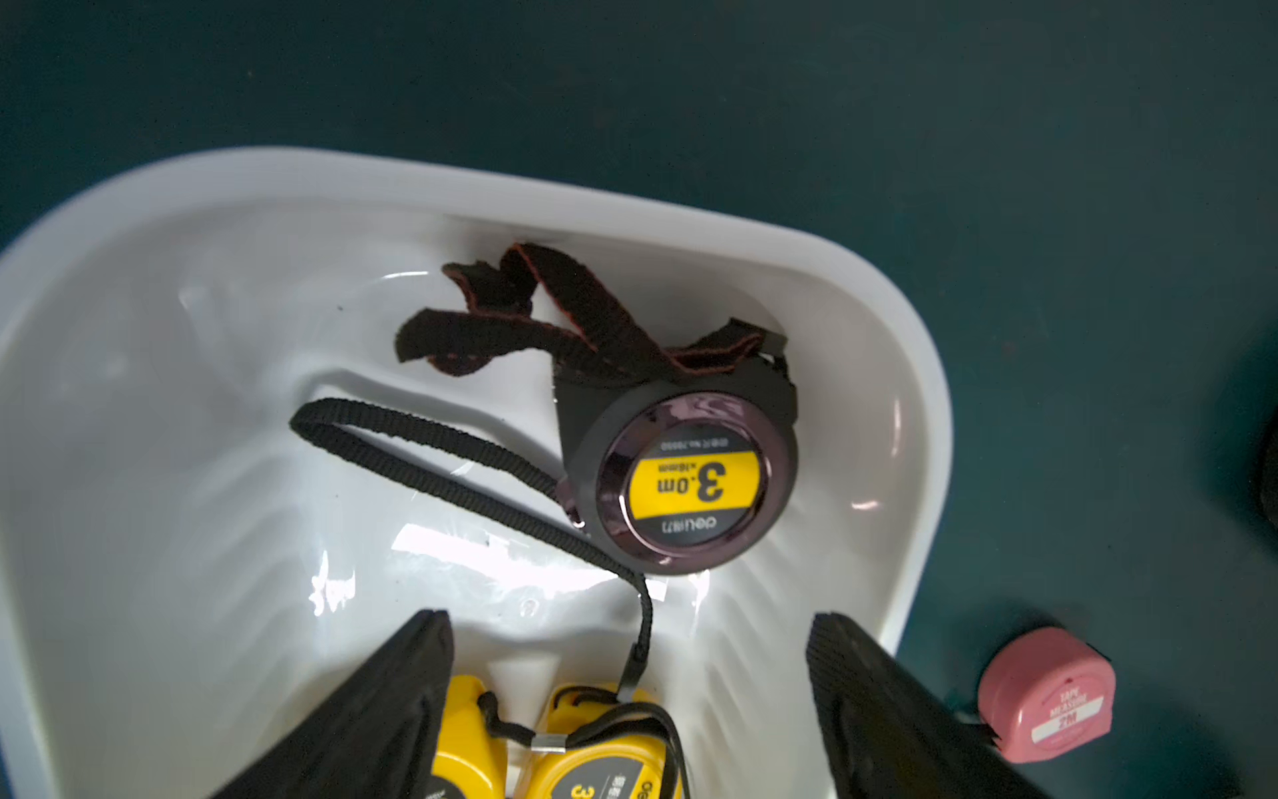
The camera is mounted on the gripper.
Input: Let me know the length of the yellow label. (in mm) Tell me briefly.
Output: It's 34 millimeters long.
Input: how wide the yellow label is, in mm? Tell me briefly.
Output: Approximately 14 millimeters.
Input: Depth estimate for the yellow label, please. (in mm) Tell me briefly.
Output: Around 111 millimeters.
